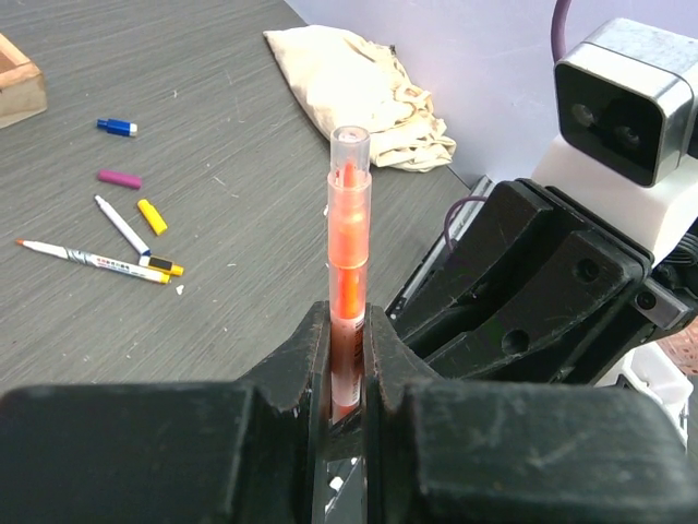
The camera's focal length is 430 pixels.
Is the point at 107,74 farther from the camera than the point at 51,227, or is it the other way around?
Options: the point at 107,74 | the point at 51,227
the point at 107,74
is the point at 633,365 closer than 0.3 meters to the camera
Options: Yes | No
No
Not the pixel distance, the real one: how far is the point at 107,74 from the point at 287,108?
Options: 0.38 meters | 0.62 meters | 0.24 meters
0.24 meters
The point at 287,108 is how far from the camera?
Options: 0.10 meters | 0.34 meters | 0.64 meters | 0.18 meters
0.64 meters
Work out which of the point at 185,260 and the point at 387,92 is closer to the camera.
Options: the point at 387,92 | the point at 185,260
the point at 185,260
